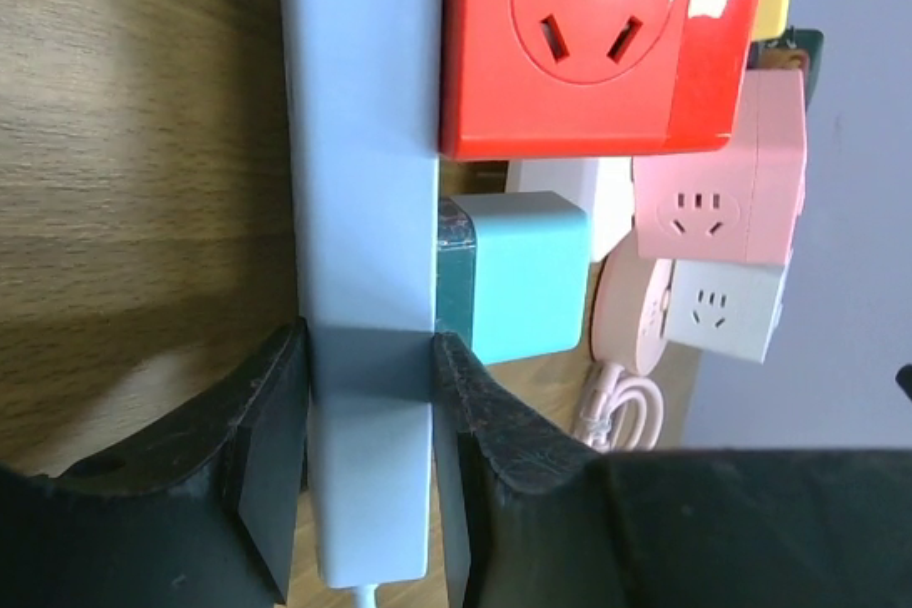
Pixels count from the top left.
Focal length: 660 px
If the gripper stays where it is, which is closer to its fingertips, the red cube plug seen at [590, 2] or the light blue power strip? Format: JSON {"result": "light blue power strip"}
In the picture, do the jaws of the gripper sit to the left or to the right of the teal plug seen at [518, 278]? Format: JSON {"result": "left"}
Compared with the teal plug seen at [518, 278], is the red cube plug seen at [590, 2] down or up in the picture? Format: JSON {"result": "up"}
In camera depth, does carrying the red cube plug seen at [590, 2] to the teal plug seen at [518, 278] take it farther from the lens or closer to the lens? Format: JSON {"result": "farther"}
